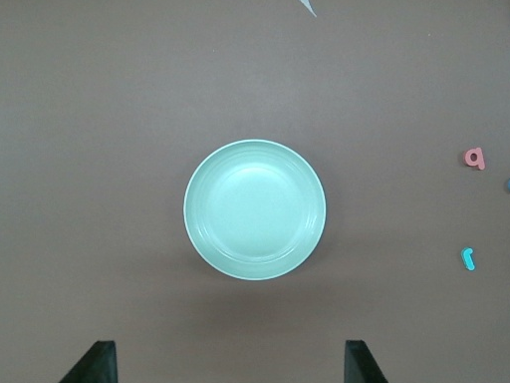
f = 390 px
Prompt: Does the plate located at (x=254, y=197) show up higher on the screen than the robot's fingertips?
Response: Yes.

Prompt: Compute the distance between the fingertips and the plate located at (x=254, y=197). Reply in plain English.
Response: 39.5 centimetres from the fingertips.

